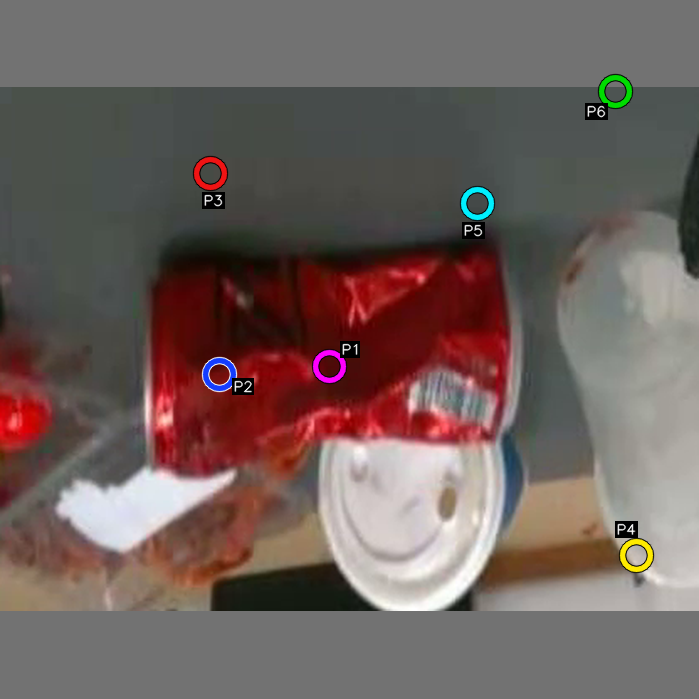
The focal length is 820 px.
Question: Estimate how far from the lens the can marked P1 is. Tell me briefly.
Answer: Depth: 29.8 cm.

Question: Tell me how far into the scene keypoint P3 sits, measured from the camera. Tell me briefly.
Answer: That's 27.2 cm.

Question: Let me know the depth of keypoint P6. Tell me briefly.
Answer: I'd estimate 25.3 cm.

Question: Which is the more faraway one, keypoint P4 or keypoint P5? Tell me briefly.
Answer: Keypoint P4, by depth.

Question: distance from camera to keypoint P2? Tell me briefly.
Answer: I'd estimate 28.7 cm.

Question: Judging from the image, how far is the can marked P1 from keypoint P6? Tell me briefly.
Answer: Roughly 12.1 cm.

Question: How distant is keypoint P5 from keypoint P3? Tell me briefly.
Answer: Around 9.5 cm.

